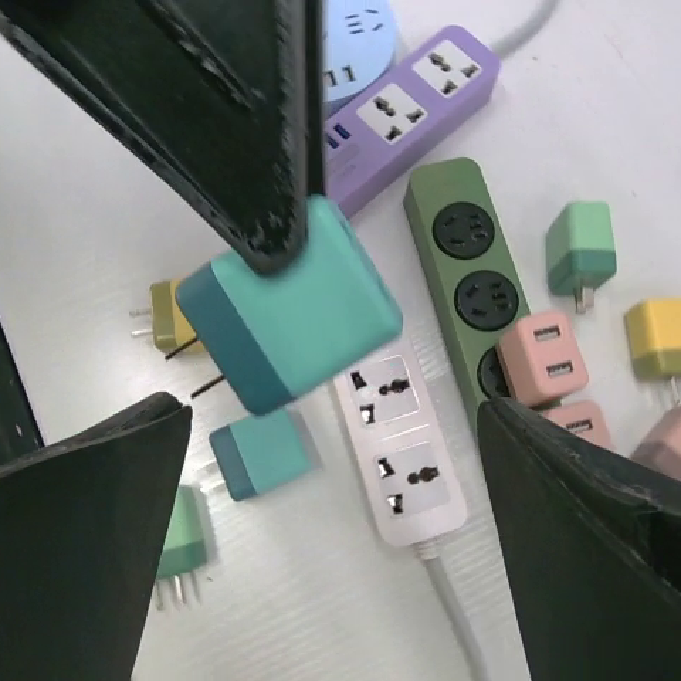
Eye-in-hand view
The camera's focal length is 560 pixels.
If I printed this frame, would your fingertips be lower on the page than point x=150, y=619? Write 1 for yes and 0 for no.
0
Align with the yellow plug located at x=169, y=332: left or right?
left
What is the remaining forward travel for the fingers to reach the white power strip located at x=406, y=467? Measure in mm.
55 millimetres
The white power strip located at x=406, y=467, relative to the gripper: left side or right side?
right
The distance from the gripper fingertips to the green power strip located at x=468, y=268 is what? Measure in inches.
7.8 inches
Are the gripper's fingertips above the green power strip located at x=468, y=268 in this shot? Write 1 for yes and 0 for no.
0
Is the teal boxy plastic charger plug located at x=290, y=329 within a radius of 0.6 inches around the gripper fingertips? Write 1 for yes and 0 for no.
0
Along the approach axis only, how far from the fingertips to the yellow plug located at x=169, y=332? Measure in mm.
126 millimetres
